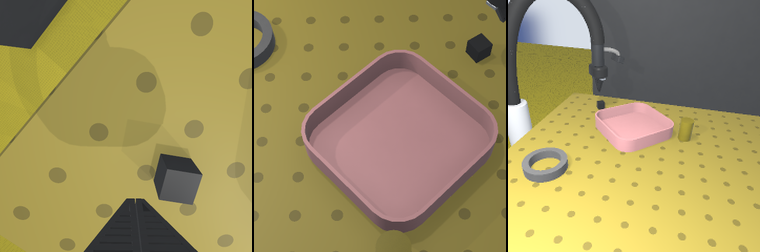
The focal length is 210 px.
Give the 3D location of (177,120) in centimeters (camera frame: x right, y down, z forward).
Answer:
(4.1, -0.4, 17.0)

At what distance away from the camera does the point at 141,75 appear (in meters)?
0.158

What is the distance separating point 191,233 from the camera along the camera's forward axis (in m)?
0.205

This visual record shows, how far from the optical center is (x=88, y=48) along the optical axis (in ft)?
0.500

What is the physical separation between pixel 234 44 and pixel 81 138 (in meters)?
0.137

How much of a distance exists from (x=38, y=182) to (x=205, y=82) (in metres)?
0.164

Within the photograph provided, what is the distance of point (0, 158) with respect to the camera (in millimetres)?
176

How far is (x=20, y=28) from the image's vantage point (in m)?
0.632

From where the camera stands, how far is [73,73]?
0.514ft

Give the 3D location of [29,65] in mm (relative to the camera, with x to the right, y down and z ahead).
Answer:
(-394, -247, 837)

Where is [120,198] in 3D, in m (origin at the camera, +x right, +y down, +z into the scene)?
(-0.006, 0.067, 0.191)

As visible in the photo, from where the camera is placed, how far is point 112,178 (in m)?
0.184

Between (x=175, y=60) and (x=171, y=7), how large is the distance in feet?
0.115

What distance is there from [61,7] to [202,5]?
78.5 centimetres

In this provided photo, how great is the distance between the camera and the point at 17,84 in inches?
33.82

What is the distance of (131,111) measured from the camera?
0.547 feet
